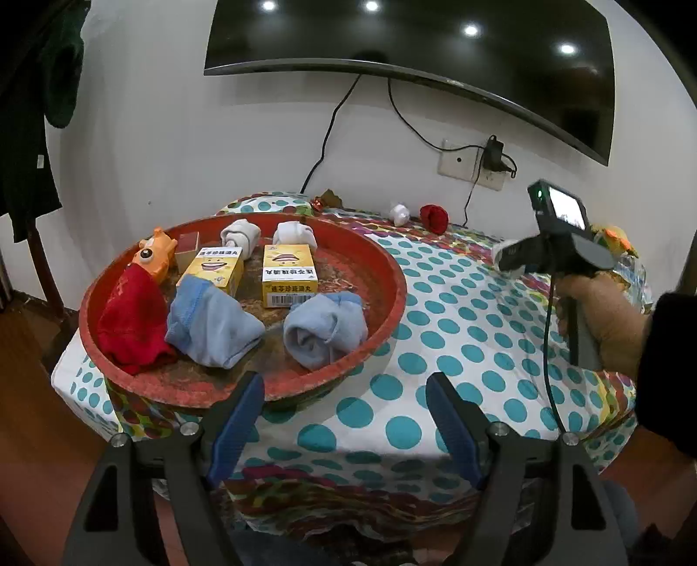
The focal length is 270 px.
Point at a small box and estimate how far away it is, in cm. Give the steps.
Position in the image: (289, 276)
Edges: (262, 275), (316, 275)
Size in pixels = 316 - 262 = 54 px
Physical size: about 5.1 cm
Distance = focal length * physical size / size in pixels = 270 * 5.1 / 54 = 25.5 cm
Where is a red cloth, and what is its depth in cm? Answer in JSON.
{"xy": [131, 327], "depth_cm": 15.9}
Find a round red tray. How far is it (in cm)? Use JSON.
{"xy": [349, 262], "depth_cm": 34.0}
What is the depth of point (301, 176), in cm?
55.0
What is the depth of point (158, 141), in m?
0.478
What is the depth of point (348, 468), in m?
0.171
